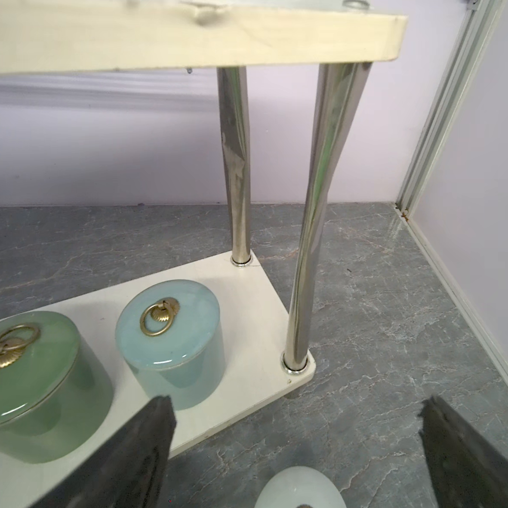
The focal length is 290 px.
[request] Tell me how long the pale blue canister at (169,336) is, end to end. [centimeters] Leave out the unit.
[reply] 10.9
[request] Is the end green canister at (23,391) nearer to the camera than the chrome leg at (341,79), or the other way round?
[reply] chrome leg
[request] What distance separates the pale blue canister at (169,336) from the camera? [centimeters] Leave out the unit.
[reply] 22.2
